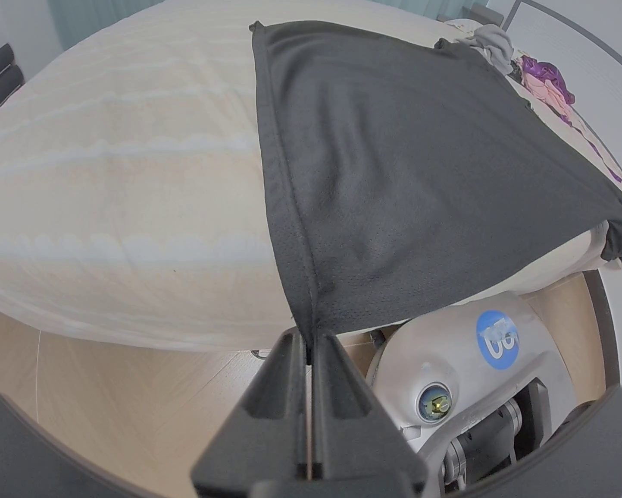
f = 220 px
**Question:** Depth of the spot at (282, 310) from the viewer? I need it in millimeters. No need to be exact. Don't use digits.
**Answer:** one hundred forty-five millimetres

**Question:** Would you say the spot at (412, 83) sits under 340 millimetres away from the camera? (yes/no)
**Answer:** yes

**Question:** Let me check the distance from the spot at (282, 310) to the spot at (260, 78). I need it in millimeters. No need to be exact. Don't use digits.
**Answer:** two hundred two millimetres

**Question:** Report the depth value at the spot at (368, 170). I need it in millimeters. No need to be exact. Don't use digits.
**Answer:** one hundred forty-four millimetres

